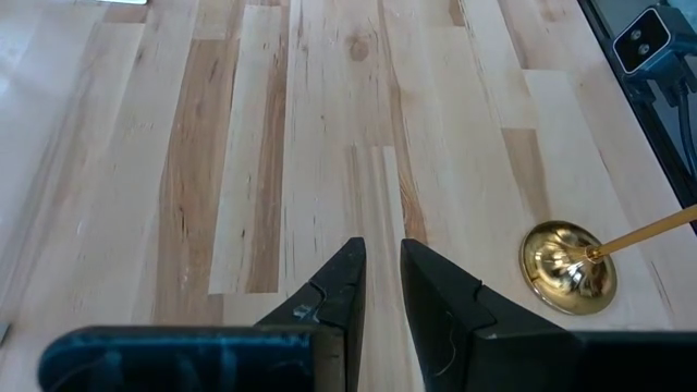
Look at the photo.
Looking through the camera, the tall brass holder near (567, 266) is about 24.4 cm away.
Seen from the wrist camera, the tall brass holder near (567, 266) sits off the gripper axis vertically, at 7.1 cm down.
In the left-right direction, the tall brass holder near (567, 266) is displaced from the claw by 14.1 cm to the right.
